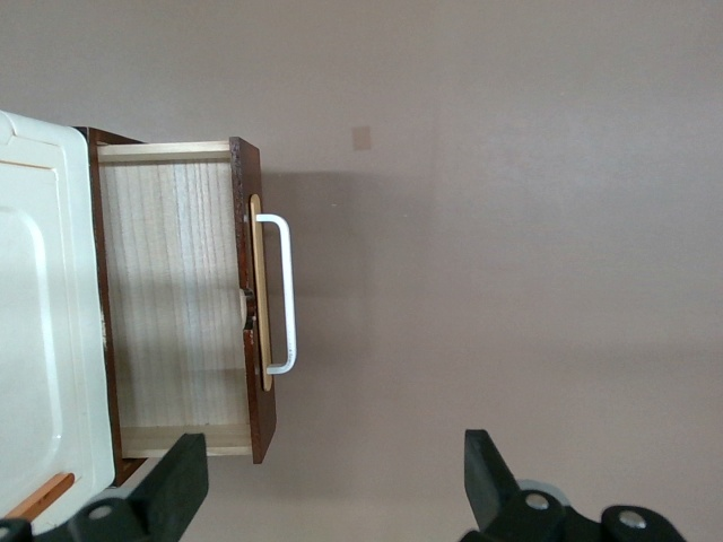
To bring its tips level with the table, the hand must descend 43.5 cm.
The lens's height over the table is 58.7 cm.
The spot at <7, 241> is 29.4 cm above the table.
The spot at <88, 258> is 21.6 cm above the table.
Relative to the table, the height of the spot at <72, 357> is 24.9 cm.
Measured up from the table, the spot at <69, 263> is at 23.9 cm.
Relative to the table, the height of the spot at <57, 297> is 25.6 cm.
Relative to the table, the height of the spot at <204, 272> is 14.9 cm.
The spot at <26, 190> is 27.2 cm above the table.
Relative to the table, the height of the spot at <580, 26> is 0.0 cm.
